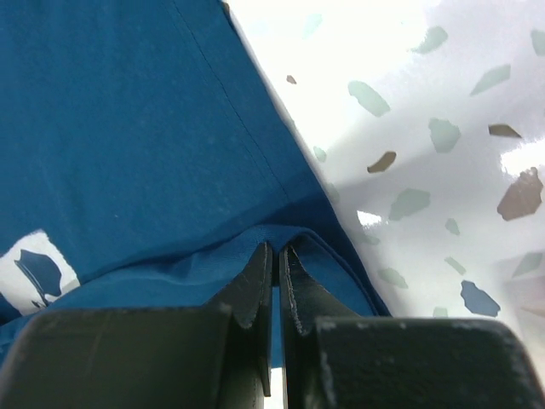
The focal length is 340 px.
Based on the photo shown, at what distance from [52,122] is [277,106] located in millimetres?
172

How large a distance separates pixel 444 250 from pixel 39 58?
25.7cm

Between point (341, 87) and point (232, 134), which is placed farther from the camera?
point (232, 134)

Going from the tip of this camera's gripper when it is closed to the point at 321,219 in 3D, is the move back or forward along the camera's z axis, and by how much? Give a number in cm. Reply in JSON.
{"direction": "forward", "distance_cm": 2.0}

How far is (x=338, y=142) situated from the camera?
0.149m

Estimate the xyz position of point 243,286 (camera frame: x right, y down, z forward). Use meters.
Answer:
(-0.010, 0.021, 0.093)

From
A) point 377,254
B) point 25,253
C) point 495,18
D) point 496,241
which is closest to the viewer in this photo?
point 495,18

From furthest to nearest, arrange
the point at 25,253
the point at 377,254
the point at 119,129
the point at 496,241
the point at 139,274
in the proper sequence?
the point at 25,253
the point at 139,274
the point at 119,129
the point at 377,254
the point at 496,241

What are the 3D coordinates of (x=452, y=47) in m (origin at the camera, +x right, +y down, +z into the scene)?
(0.061, -0.057, 0.117)

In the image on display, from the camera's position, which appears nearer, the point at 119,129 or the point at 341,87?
the point at 341,87

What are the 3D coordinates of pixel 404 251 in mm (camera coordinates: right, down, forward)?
(59, 20, 158)

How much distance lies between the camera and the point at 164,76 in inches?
6.78

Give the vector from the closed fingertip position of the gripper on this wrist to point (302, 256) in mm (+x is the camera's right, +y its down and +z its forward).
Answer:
(13, 5, 19)

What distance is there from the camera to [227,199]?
190 millimetres

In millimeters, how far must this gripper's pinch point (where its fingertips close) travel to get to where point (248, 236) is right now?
45

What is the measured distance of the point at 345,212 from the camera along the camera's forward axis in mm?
163

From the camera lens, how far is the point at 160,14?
0.158 metres

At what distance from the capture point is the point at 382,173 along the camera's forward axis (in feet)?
0.481

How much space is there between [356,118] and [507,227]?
75 mm

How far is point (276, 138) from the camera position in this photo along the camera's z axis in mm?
161

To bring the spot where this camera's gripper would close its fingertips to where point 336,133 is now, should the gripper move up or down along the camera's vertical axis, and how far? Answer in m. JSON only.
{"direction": "up", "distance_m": 0.052}

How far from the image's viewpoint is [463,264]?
0.487ft

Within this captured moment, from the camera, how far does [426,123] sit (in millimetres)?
131

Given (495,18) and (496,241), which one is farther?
(496,241)

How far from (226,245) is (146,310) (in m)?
0.173

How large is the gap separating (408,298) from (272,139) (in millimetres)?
104

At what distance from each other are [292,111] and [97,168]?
0.152 meters
